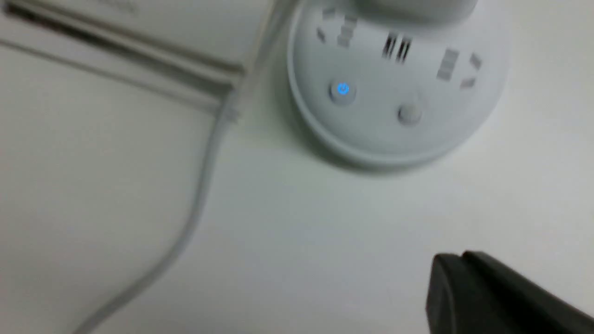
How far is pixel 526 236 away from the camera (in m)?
0.273

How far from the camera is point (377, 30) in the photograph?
26.4 centimetres

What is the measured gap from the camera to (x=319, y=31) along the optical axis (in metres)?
0.268

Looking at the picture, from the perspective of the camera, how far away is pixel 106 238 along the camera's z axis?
29.1 centimetres

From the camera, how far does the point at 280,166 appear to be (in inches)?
11.31

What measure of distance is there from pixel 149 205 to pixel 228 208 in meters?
0.055

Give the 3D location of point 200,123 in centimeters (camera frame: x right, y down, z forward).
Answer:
(-6.7, -3.3, 29.2)

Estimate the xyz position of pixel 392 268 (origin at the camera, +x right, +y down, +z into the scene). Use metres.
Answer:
(0.063, 0.064, 0.277)

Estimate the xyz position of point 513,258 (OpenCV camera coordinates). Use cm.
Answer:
(13.9, 5.6, 27.2)

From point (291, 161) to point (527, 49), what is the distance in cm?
17.4

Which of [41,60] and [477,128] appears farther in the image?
[41,60]

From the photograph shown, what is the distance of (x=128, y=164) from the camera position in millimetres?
294

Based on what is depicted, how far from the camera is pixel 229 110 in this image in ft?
0.959

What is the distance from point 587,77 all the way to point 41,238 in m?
0.385

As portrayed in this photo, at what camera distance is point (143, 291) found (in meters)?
0.285

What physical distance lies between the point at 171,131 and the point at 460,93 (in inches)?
7.50

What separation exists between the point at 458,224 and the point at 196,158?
7.15 inches

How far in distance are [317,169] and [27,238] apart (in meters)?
0.207

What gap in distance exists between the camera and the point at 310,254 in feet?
0.922
